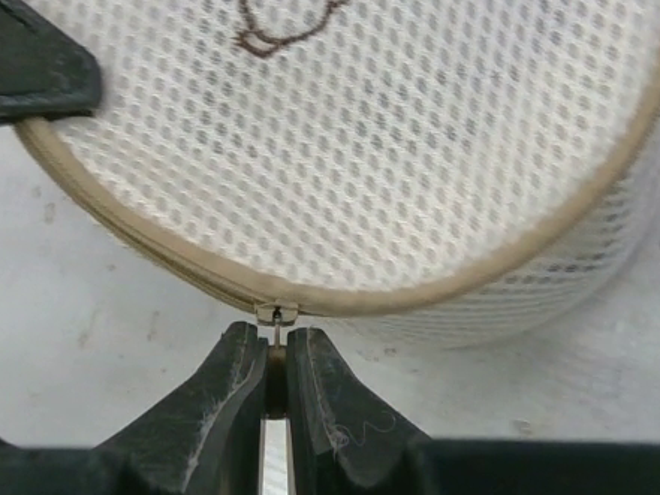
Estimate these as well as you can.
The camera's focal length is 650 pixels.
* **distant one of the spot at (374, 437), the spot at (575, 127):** The spot at (575, 127)
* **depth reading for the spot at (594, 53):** 5.6 in
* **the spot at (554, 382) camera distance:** 9.2 in
